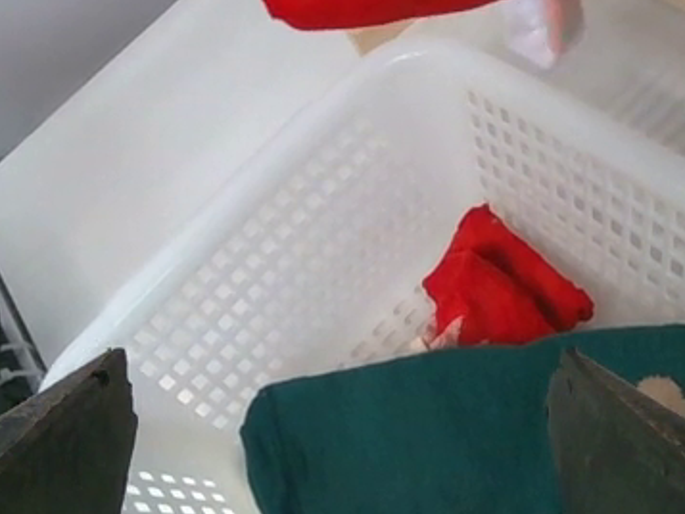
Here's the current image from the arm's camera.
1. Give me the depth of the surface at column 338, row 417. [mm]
379 mm.
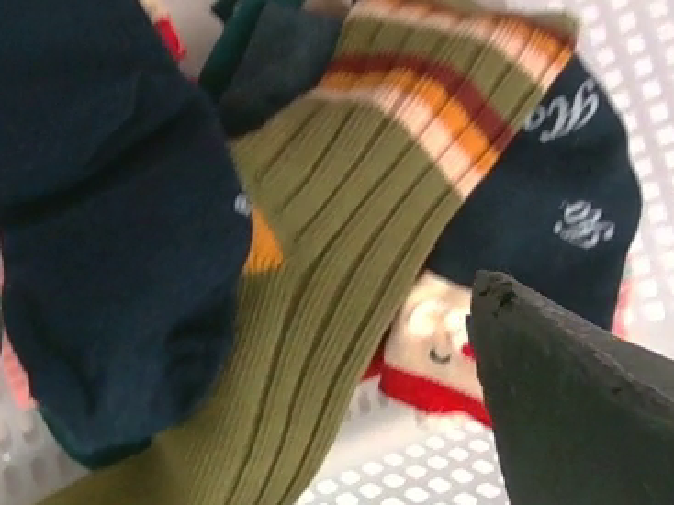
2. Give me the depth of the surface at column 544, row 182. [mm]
297 mm.
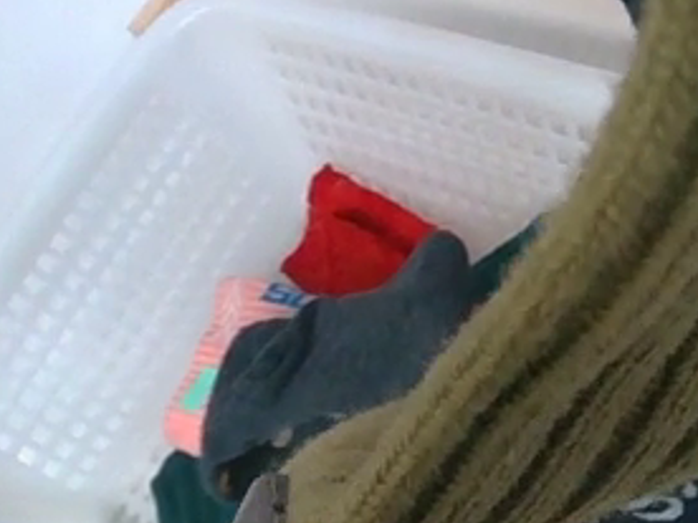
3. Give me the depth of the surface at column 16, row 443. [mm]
456 mm.
